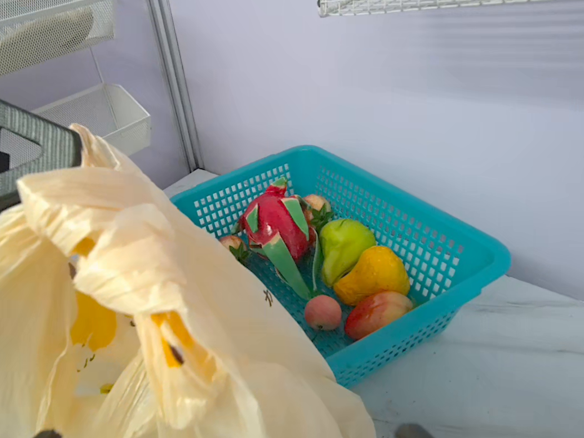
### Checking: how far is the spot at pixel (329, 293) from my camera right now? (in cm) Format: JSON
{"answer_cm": 50.1}

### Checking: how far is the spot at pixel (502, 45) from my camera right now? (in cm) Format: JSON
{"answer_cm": 43.4}

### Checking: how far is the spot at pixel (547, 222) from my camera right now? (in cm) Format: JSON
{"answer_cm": 48.2}

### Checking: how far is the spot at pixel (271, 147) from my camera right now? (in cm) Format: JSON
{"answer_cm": 70.8}

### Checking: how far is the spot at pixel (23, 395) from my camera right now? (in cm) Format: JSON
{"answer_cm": 12.5}

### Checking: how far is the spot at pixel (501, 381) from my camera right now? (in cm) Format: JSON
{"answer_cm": 40.3}

